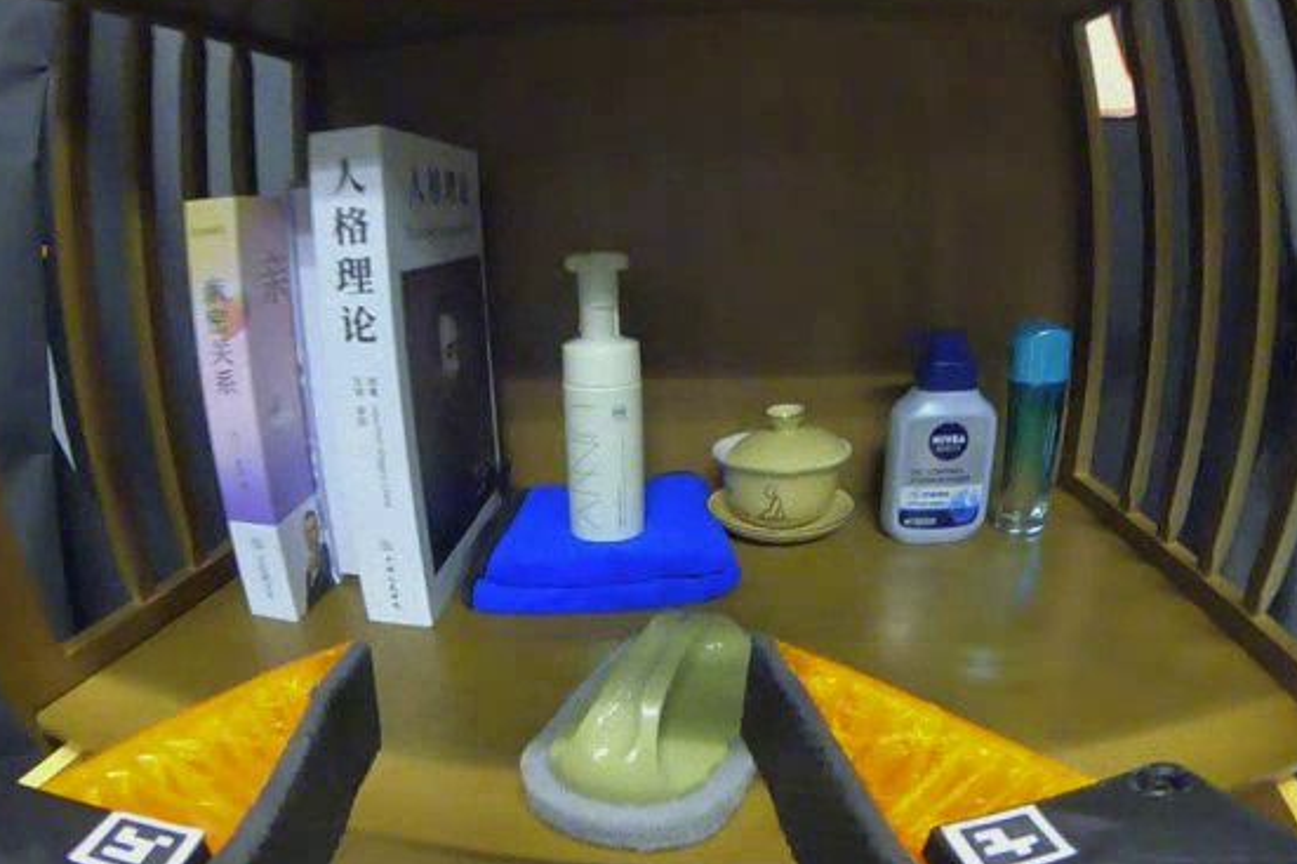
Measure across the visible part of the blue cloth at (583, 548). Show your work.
Actual size ≈ 12.1 cm
Endpoints: (490, 559), (724, 534)
Size in pixels = √((724 − 490)² + (559 − 534)²) = 235 px
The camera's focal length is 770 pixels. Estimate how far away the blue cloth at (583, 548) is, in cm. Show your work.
Depth = focal length × actual size ÷ size in pixels = 770 × 12.1 ÷ 235 = 39.6 cm
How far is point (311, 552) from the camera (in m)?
0.368
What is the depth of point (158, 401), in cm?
34.6
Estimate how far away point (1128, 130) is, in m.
0.361
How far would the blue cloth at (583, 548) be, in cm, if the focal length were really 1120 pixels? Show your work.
Depth = focal length × actual size ÷ size in pixels = 1120 × 12.1 ÷ 235 = 57.7 cm
